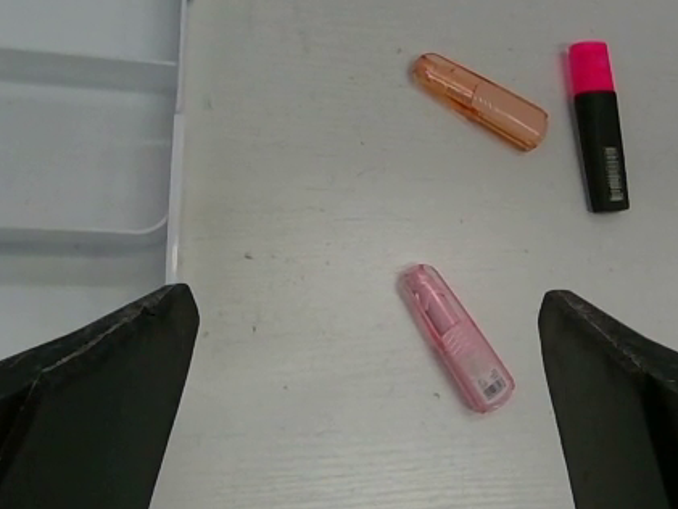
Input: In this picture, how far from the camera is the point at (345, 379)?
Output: 32.5 cm.
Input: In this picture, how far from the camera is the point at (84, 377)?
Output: 10.2 cm.
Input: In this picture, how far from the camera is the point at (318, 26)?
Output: 34.8 cm.
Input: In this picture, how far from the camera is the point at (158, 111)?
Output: 31.8 cm.
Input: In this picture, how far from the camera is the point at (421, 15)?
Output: 36.3 cm.
